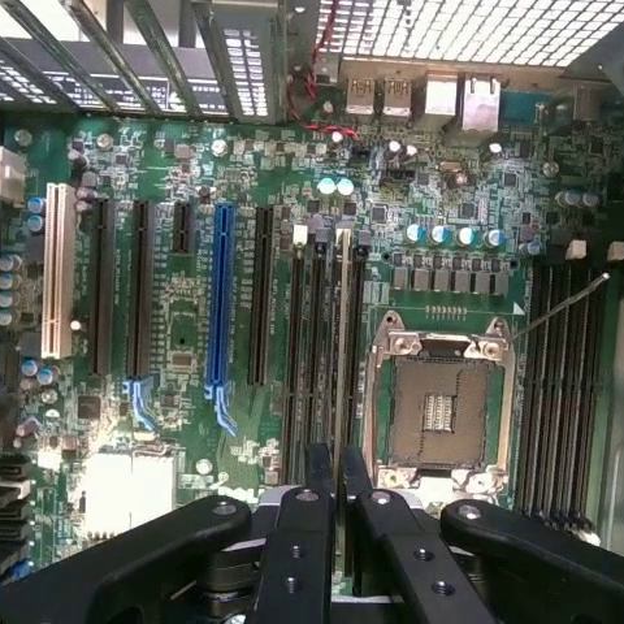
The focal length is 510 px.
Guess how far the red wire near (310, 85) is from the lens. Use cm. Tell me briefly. The estimated depth of the red wire near (310, 85) from the camera is 23.6 centimetres.
